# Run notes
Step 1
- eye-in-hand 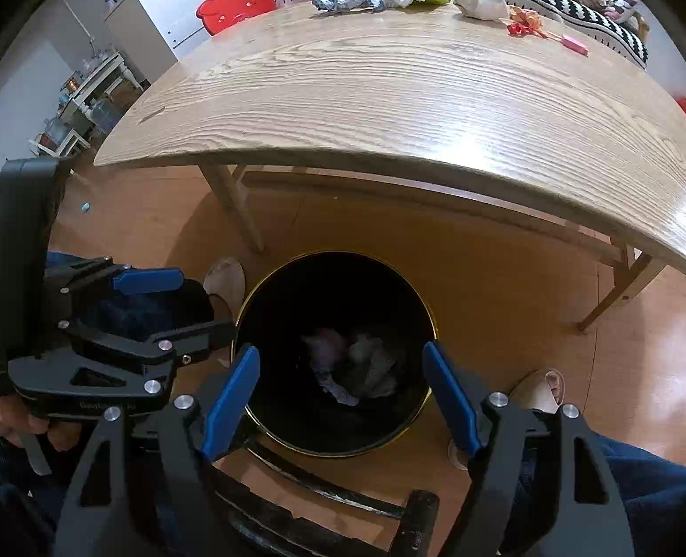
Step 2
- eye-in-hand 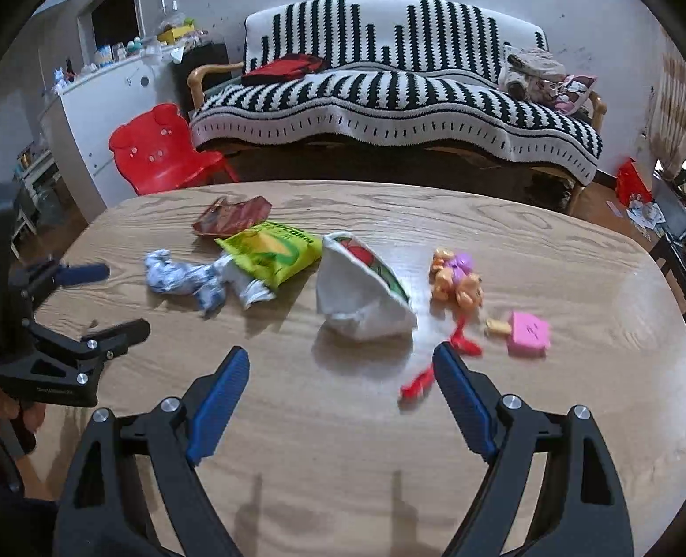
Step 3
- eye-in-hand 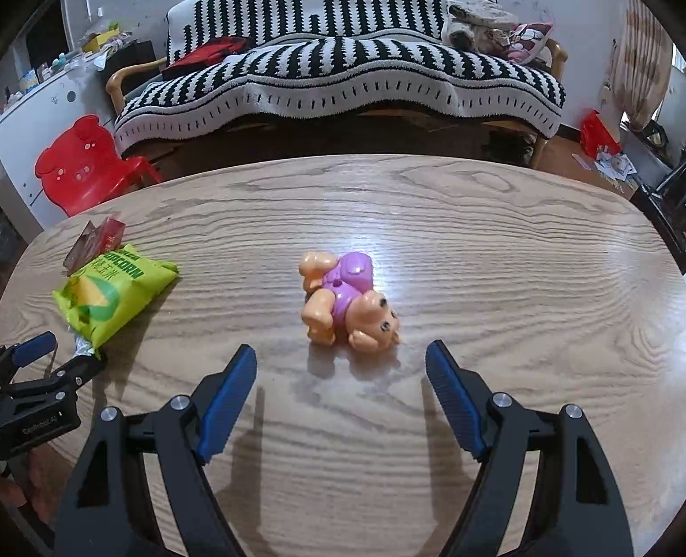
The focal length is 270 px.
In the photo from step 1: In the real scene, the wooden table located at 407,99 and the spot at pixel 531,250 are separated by 53.1 centimetres, point to point.
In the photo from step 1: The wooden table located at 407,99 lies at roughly 13.9 centimetres from the camera.
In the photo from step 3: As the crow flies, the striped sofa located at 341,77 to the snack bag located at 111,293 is 73.0 centimetres.
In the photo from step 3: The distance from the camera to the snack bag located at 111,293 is 12.3 centimetres.
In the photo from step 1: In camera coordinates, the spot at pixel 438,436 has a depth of 42.3 centimetres.
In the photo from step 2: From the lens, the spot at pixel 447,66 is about 88.7 centimetres away.
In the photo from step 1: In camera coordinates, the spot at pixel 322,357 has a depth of 49.6 centimetres.
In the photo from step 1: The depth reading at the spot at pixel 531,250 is 50.2 centimetres.
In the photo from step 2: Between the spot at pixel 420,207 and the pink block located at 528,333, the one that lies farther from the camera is the spot at pixel 420,207.
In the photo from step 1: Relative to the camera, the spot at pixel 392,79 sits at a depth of 15.1 centimetres.
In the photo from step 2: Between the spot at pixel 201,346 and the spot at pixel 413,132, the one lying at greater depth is the spot at pixel 413,132.
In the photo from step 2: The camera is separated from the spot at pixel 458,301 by 20.8 centimetres.
